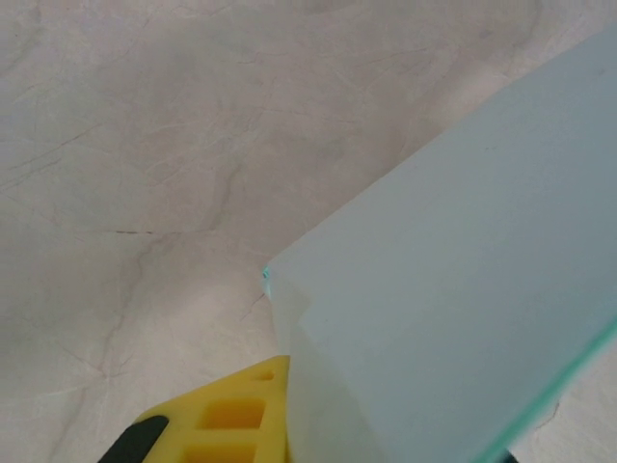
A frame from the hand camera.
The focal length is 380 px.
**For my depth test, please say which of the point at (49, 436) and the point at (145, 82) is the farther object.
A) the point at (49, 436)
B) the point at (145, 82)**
B

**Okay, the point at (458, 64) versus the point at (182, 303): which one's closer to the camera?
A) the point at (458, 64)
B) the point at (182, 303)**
B

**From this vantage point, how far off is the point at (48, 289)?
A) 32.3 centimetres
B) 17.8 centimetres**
B

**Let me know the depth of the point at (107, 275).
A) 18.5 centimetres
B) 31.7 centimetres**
A

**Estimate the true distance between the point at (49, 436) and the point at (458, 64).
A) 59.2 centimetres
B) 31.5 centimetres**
B

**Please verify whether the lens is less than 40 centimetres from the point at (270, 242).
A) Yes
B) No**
A

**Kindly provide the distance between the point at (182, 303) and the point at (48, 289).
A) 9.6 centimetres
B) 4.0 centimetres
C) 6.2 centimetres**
C

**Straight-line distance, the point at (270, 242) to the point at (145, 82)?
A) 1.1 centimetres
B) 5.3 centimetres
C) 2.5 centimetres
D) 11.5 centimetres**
D

